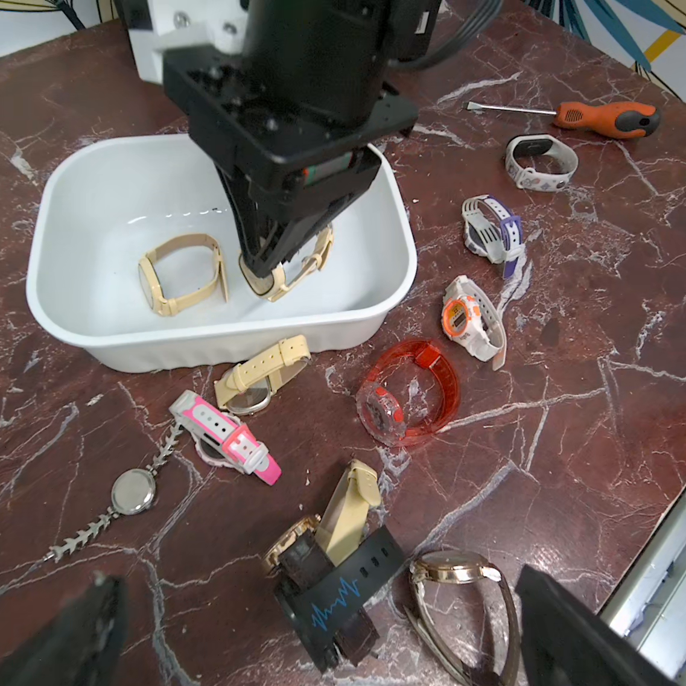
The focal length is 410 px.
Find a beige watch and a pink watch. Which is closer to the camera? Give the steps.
Beige watch: pixel (167, 308), depth ≈ 30.1 cm
Pink watch: pixel (215, 428), depth ≈ 24.4 cm
Comparison: 24.4 < 30.1
Closer to the camera: pink watch
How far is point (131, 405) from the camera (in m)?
0.286
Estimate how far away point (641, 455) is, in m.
0.292
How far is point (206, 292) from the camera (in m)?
0.317
